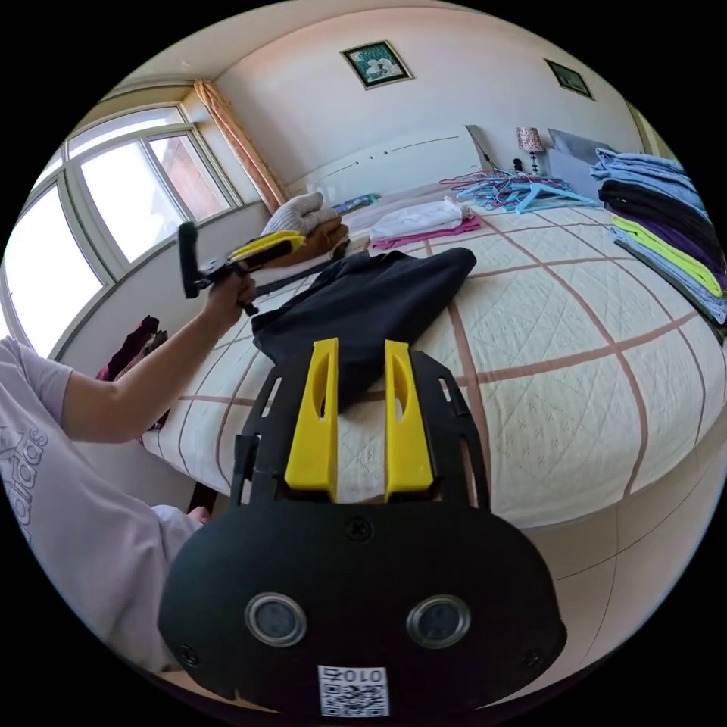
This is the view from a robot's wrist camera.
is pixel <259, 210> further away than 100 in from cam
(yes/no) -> no
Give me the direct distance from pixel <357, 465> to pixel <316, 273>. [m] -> 0.559
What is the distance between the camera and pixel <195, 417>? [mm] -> 351
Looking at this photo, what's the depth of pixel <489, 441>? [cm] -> 14.9
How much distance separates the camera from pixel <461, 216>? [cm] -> 38.3
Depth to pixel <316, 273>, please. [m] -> 0.576
